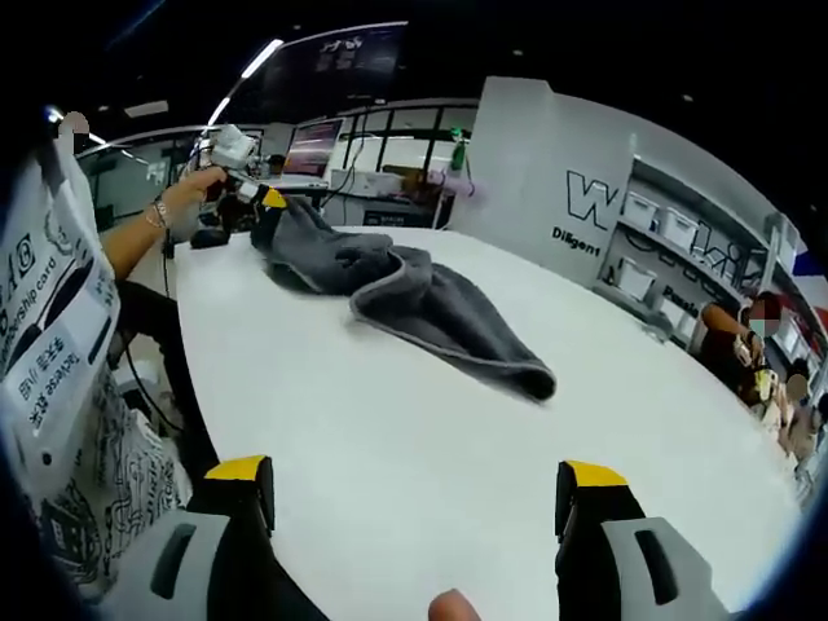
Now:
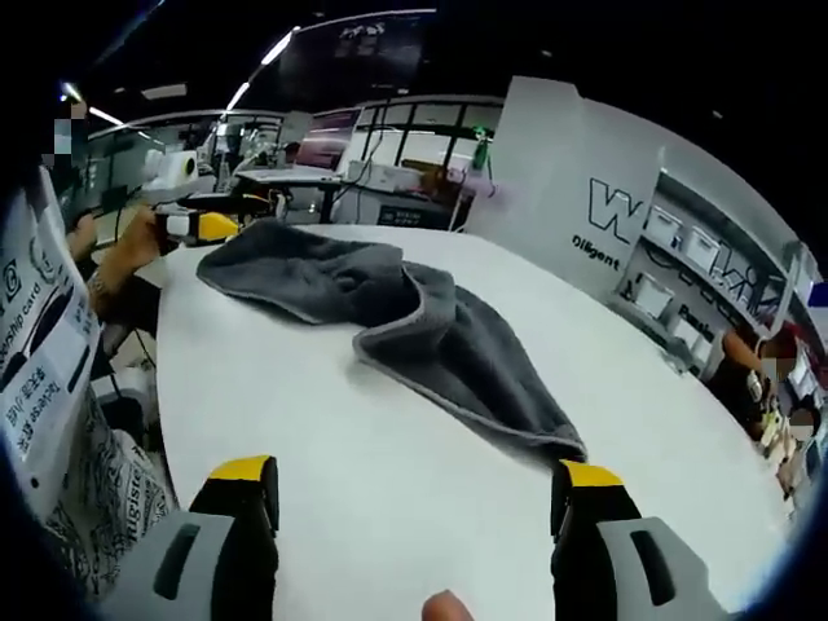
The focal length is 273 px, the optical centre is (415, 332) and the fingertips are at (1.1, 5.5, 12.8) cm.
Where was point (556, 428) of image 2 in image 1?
[525, 361]
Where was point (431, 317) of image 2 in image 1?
[410, 278]
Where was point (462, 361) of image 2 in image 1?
[441, 316]
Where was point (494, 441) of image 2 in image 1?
[471, 372]
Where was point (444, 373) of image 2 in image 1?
[426, 325]
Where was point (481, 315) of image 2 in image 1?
[456, 282]
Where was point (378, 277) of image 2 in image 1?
[368, 255]
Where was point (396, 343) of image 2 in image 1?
[384, 302]
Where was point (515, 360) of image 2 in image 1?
[487, 315]
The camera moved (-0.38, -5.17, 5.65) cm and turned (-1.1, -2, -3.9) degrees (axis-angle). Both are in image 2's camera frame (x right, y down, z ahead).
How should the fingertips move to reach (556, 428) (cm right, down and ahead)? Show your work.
Same point in image 1: (525, 361)
Lens distortion: too large to triangulate
Depth by eye ≈ 21.2 cm
Right of the camera ≈ 12.8 cm
Down from the camera ≈ 8.8 cm
From the fingertips = (right, down, depth) − fingertips = (12.8, 8.8, 21.2) − (1.1, 5.5, 12.8) = (11.7, 3.3, 8.4) cm
Would closing now pinch that exact spot? no
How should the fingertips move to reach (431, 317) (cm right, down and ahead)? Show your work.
Same point in image 1: (410, 278)
Lens distortion: small
Without the rotation = (410, 278) rotated by (1.1, 2, 3.9) degrees = (423, 273)
Disparity in y = 273 − 317 = -44 px
Pixels from centre = 273 − 332 = -59 px
Depth = (focal length × move down − pixels from centre × move ahead) ÷ disparity = (273 × (-5.17) − (-59) × 5.65) ÷ (-44) = (-1411.41 − (-333.35)) ÷ (-44) = -1078.06 ÷ (-44) = 24.5 cm
Right of the camera = (x − centre x) × depth ÷ focal length = (431 − 415) × 24.5 ÷ 273 = 1.4 cm
Down from the camera = (y − centre y) × depth ÷ focal length = (317 − 332) × 24.5 ÷ 273 = -1.3 cm
From the fingertips = (right, down, depth) − fingertips = (1.4, -1.3, 24.5) − (1.1, 5.5, 12.8) = (0.3, -6.8, 11.7) cm
Would closing now pinch that exact spot? no
